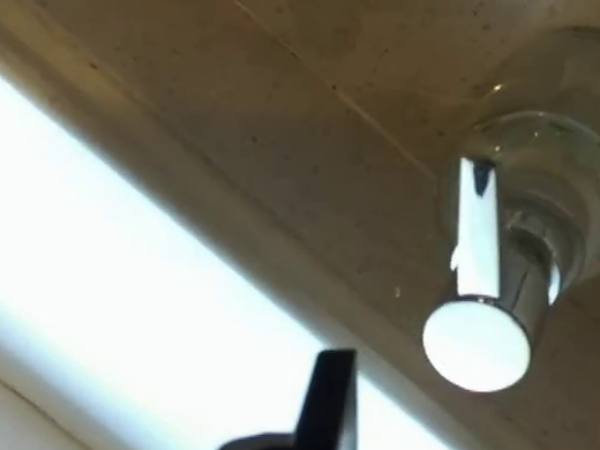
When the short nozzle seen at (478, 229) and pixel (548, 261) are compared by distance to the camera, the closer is the short nozzle seen at (478, 229).
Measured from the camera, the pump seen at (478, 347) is 202 mm away.
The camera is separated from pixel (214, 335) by 272 mm.
